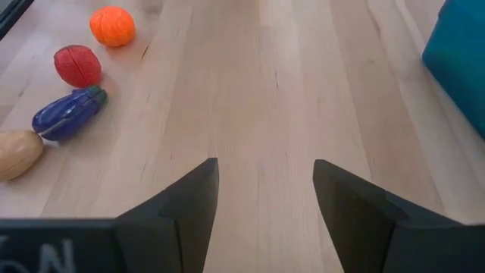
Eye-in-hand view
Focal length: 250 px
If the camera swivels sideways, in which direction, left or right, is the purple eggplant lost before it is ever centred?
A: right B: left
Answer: A
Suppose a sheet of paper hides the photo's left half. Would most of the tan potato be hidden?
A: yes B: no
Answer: A
